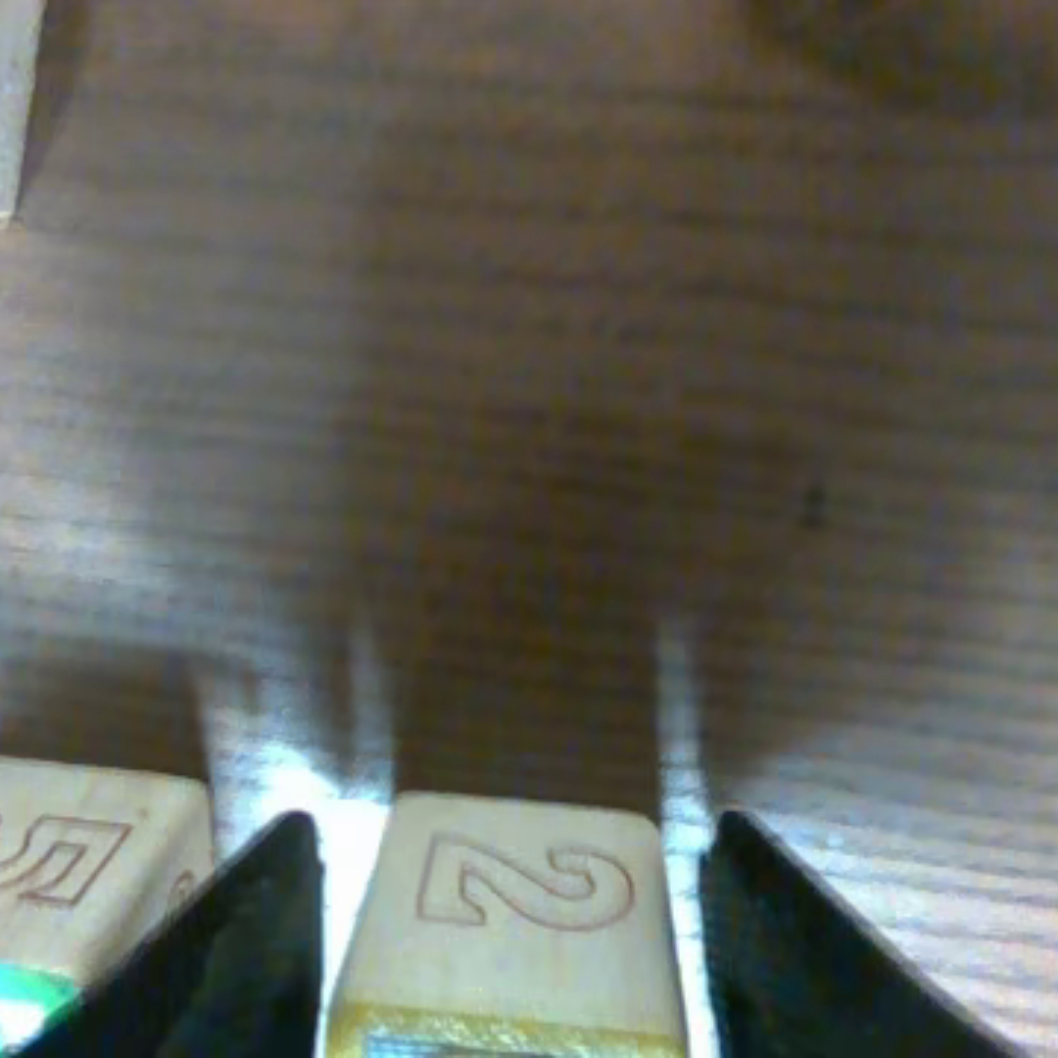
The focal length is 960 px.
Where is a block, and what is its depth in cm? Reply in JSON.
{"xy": [512, 936], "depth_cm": 8.5}
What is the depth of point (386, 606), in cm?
9.8
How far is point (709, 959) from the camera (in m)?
0.07
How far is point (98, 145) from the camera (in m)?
0.09
